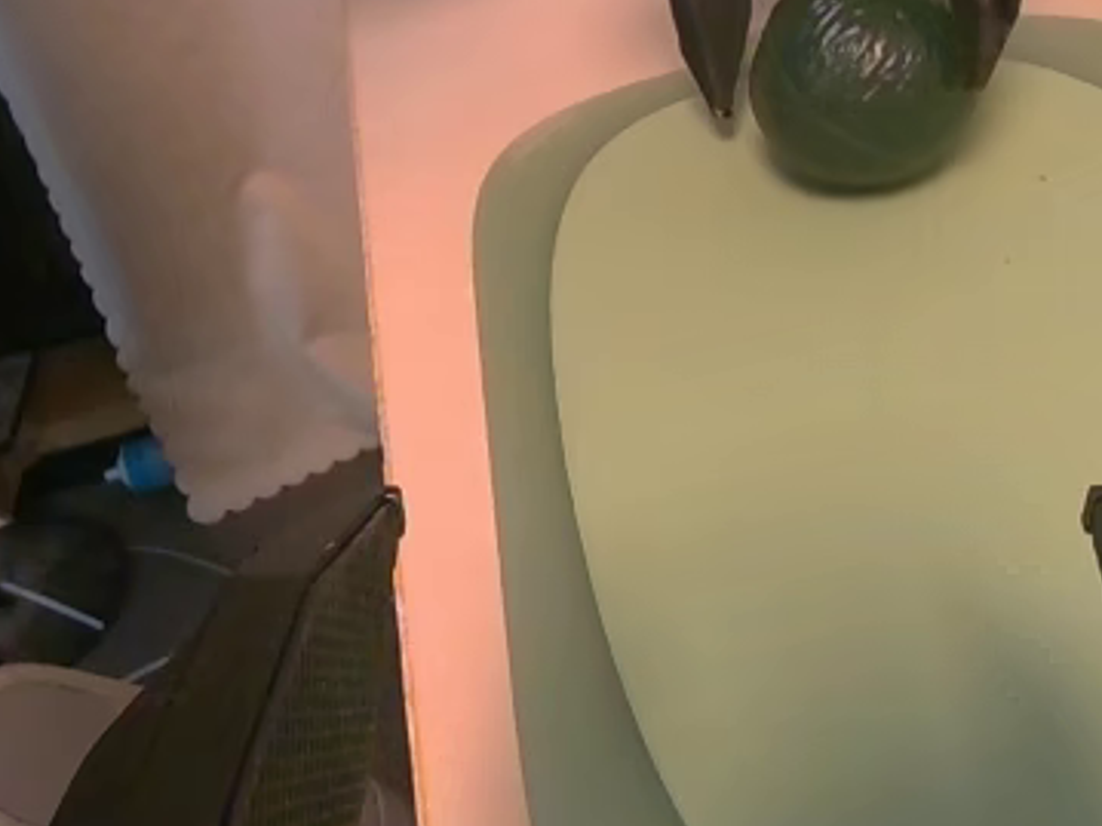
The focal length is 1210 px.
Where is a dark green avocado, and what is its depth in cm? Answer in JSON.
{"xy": [861, 99], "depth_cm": 30.0}
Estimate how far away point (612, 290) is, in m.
0.306
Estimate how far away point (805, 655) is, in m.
0.223
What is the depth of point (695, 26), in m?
0.334
